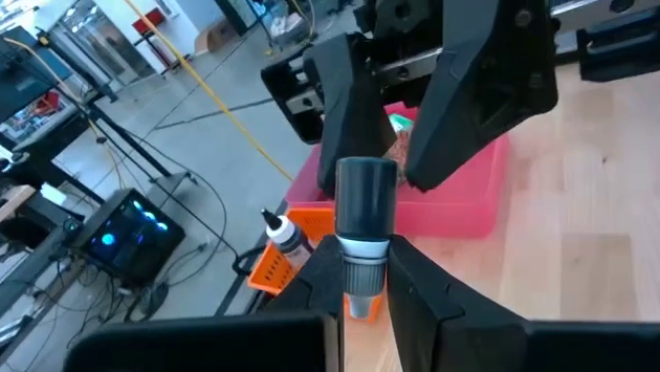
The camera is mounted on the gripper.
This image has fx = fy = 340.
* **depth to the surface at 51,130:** 220.1 cm
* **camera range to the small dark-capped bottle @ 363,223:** 9.6 cm
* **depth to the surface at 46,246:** 200.8 cm
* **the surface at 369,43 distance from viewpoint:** 16.3 cm
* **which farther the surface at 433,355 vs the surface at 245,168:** the surface at 245,168
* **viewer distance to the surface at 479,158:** 42.4 cm
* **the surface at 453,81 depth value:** 10.7 cm
